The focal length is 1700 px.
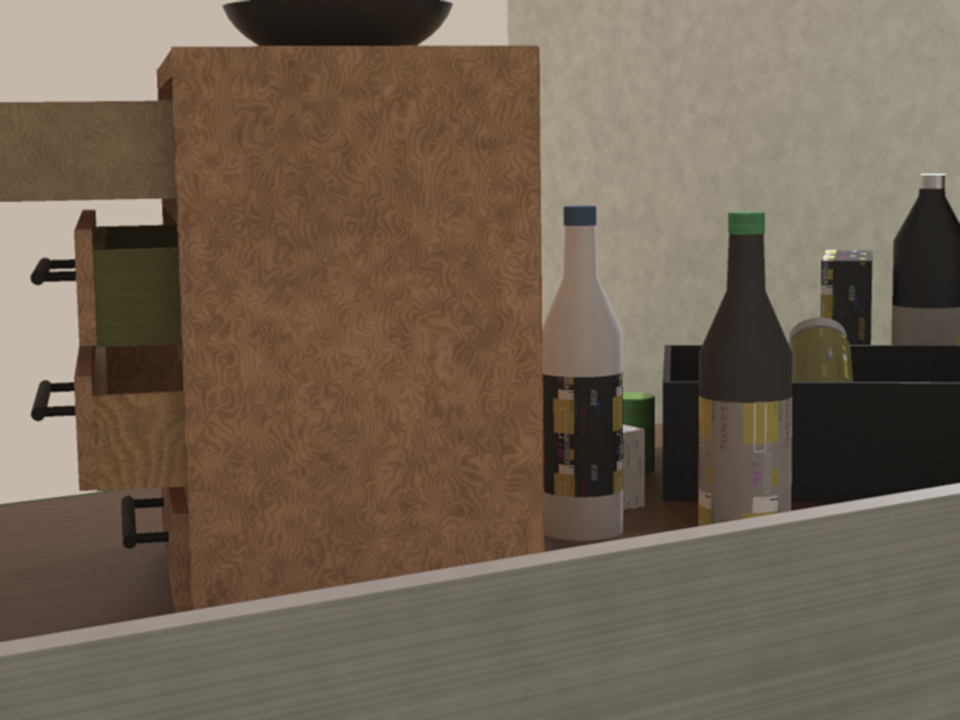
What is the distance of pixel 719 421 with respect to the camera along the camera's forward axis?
137.6 centimetres

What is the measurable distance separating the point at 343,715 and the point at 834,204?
540.5cm

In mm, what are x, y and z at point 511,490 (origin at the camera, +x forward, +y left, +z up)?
(1235, -23, -95)

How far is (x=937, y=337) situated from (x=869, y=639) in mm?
1100

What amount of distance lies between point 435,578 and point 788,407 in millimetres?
625

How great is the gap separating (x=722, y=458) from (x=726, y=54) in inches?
201.69

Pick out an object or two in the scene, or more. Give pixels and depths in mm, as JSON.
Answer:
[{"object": "bowl", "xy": [337, 21], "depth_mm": 1258}]

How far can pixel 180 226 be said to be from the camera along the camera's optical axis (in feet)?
3.810

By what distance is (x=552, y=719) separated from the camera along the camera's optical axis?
862 mm

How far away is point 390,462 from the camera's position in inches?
47.78

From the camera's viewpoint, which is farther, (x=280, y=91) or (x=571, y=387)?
(x=571, y=387)

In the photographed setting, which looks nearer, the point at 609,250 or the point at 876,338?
the point at 876,338

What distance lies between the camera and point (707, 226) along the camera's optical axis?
6.456 meters

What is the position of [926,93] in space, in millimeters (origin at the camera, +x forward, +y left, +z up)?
(5658, -1489, 889)

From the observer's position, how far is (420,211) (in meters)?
1.195

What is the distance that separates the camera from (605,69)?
6.790 metres

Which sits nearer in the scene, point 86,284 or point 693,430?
point 86,284

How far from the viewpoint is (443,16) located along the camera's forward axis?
1319 millimetres
